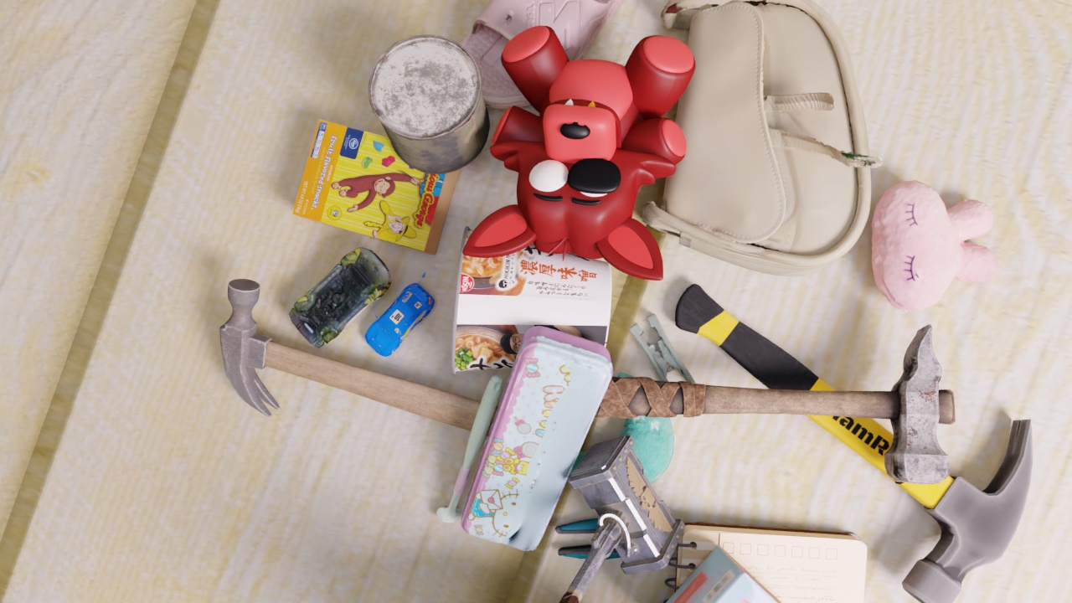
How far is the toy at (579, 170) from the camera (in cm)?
60.4
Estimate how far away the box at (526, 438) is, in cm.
62.8
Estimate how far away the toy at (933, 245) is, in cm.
63.6
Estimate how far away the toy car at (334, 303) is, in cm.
70.1
